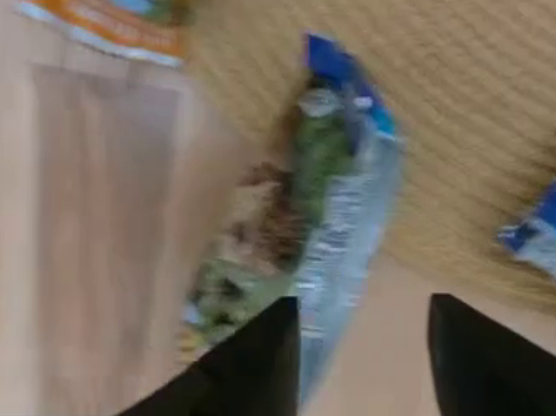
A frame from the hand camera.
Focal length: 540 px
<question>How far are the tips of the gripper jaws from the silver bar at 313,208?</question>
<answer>3.4 cm.</answer>
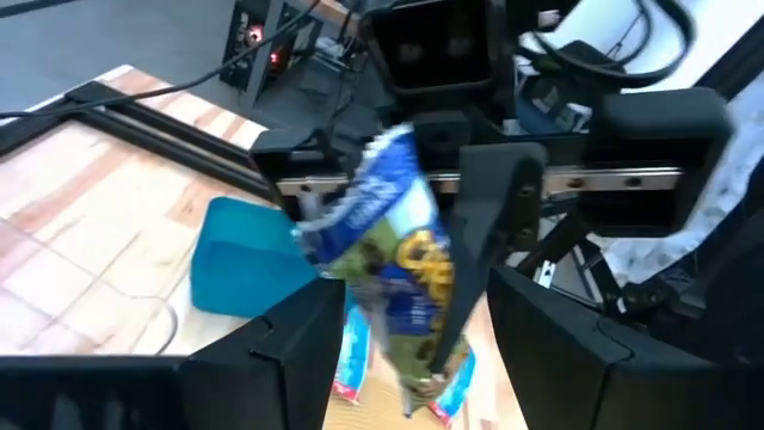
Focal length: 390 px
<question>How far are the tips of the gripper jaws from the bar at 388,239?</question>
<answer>2.2 cm.</answer>
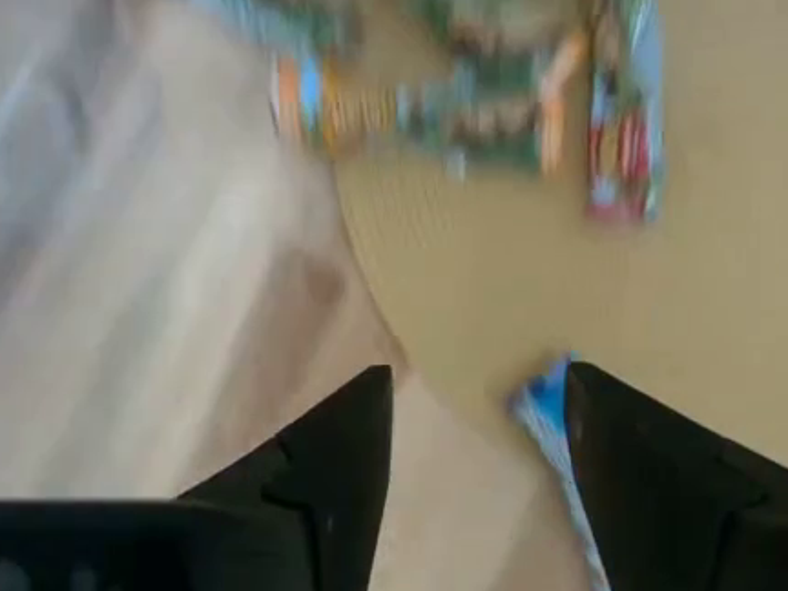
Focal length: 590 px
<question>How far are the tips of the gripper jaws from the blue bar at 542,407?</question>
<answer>17.8 cm.</answer>
